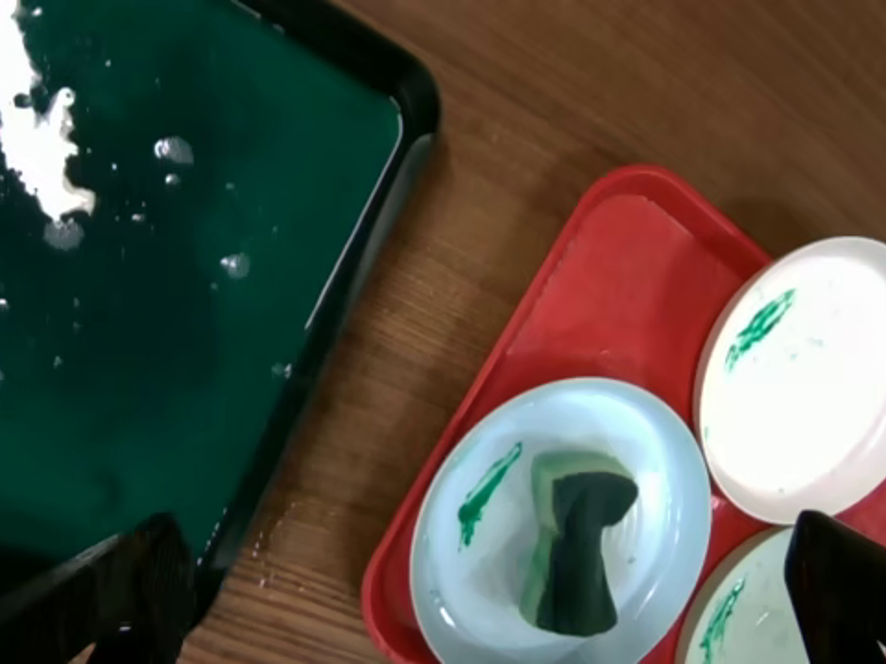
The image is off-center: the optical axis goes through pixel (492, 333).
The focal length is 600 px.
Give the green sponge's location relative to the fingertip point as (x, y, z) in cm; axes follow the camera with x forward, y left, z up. (21.6, -5.1, -4.7)
